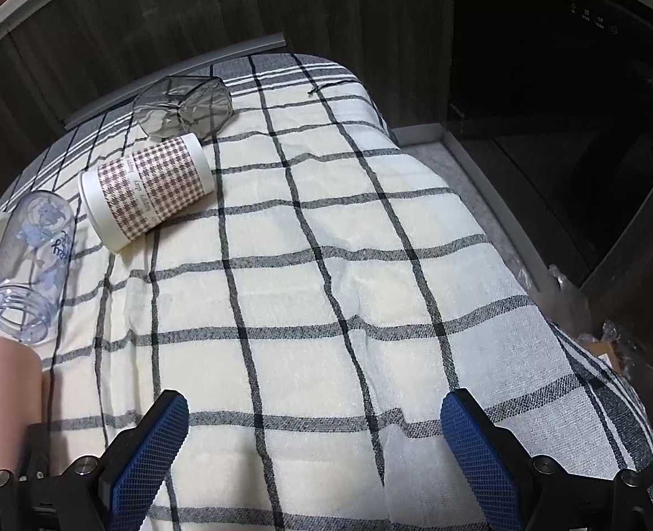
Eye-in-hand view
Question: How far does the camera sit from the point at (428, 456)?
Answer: 12.7cm.

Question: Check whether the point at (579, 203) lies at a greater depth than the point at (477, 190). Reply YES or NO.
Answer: NO.

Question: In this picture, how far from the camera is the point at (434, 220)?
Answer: 21.2cm.

